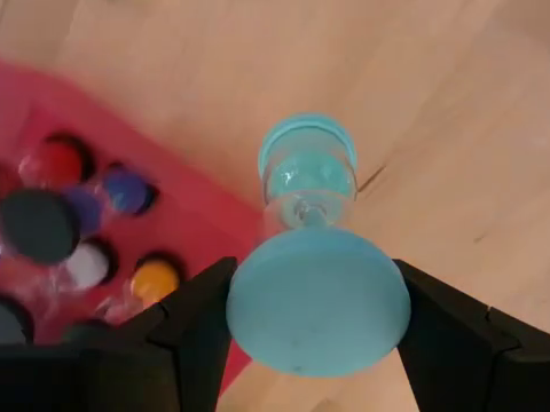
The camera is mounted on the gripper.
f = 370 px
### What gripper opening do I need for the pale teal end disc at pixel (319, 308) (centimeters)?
4.3 centimeters.

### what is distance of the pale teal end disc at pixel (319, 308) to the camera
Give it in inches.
3.4 inches.

